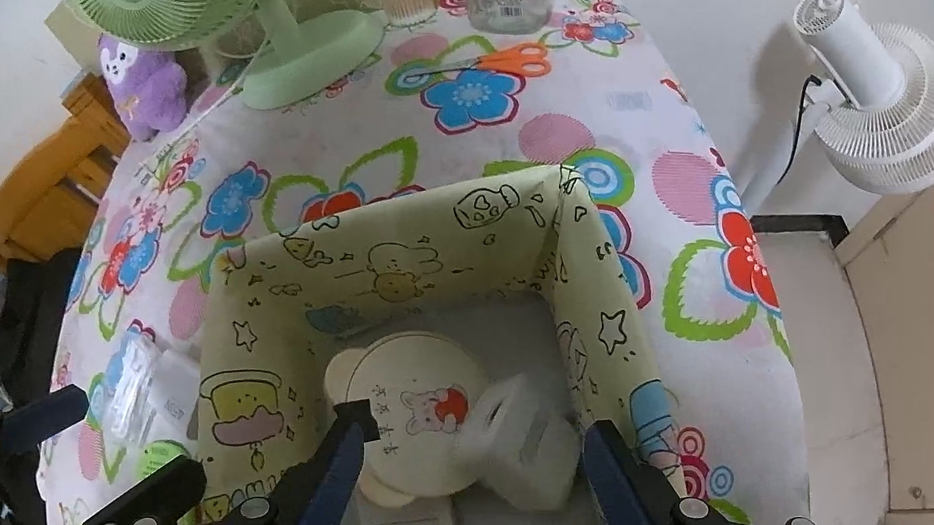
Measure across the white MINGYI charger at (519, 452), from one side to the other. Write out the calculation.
Real size ≈ 4.1 cm
Edge pixels: (489, 488), (554, 414)
Size in pixels = √((554 - 489)² + (488 - 414)²) = 98 px
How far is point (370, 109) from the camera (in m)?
0.306
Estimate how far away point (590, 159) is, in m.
0.252
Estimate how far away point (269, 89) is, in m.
0.334
